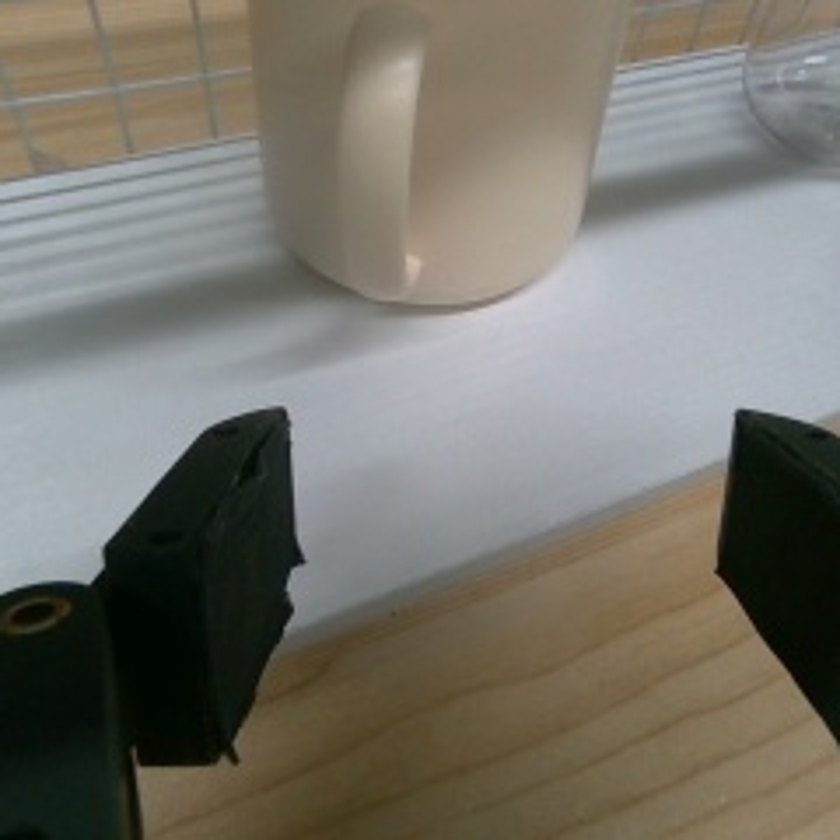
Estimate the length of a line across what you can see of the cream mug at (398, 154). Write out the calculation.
True size ≈ 7.4 cm
Opposite edges: (264, 154), (593, 154)
Size in pixels = 593 − 264 = 329 px
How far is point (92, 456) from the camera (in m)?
0.16
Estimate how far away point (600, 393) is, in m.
0.18
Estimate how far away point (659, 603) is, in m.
0.17
